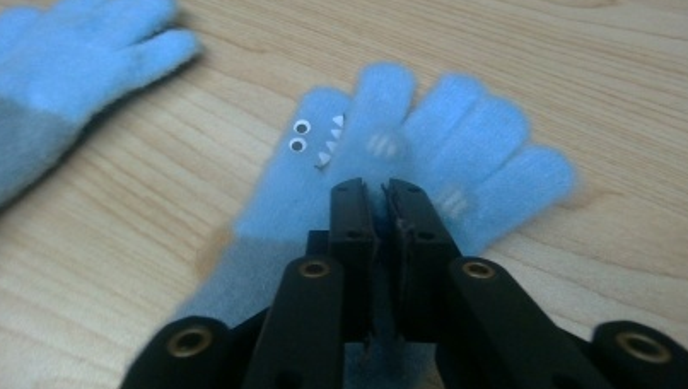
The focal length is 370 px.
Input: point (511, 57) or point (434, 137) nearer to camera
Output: Point (434, 137)
